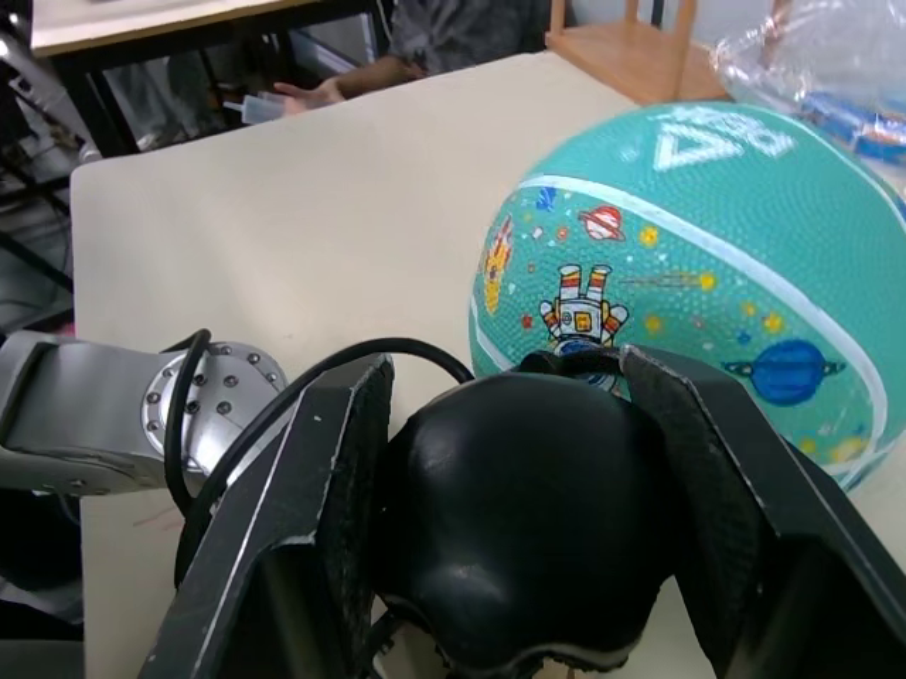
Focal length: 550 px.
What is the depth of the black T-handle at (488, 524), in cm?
7.6
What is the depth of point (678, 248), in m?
0.165
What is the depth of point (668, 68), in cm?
58.9
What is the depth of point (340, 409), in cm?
7.4
